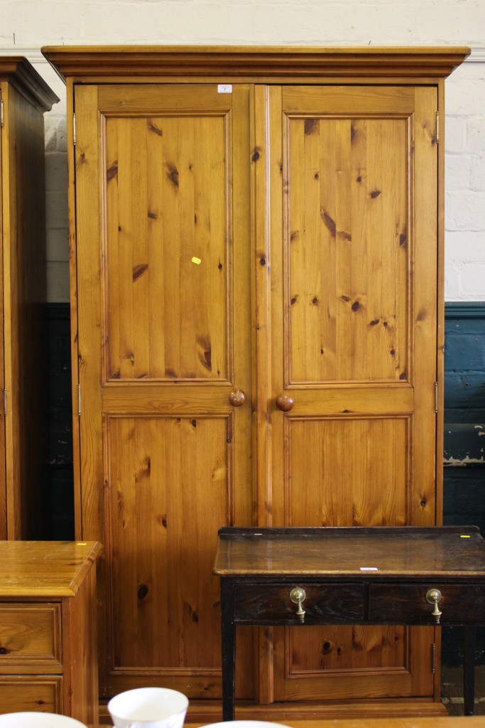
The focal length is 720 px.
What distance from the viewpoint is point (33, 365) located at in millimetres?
2570

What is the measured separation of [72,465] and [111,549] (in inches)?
23.7

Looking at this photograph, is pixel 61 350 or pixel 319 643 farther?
pixel 61 350

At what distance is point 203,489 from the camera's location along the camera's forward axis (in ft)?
7.64

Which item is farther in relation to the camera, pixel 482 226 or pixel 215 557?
pixel 482 226

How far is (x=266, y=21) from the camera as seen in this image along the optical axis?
2.84 metres

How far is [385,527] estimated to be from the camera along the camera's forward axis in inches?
88.7

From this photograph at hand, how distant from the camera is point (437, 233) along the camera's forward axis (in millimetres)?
2293

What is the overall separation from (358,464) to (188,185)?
1.05 m

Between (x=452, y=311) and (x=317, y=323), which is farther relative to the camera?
(x=452, y=311)

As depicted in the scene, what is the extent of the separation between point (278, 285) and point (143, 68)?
79 centimetres

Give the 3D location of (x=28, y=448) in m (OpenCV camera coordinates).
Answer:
(-0.74, 0.29, 2.49)

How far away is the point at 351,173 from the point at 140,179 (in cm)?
67

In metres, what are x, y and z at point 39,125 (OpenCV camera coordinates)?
(-0.76, -0.89, 2.69)

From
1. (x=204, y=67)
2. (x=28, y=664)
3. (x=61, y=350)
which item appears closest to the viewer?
(x=28, y=664)

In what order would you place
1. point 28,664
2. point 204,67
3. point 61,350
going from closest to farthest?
point 28,664, point 204,67, point 61,350

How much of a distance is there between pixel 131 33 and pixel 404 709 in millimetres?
2668

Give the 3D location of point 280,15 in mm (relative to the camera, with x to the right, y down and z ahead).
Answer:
(149, -1381, 2846)

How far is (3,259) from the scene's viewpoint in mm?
2287

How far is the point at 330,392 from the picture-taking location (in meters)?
2.31

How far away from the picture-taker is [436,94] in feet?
7.47

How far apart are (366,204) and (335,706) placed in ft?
5.33

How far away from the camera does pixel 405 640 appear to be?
7.76 ft
